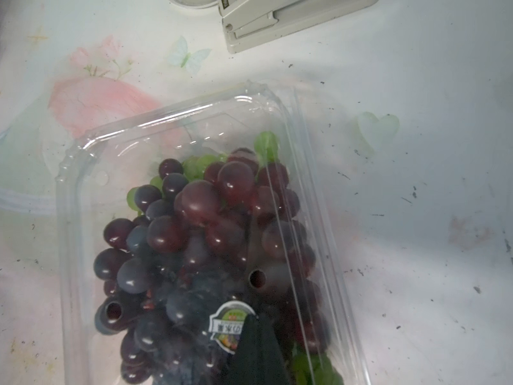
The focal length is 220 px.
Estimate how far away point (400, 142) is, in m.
0.185
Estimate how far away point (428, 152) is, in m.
0.180
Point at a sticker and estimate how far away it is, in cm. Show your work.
Location: (233, 312)
Edges: (217, 343), (239, 301)
Size in pixels = sqrt((239 - 217)**2 + (343 - 301)**2) = 47 px
Real size ~ 2.1 cm
Distance from the camera = focal length * real size / size in pixels = 220 * 2.1 / 47 = 9.8 cm
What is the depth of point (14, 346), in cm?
20.4
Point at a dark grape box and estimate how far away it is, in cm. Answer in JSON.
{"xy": [198, 253], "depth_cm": 11.5}
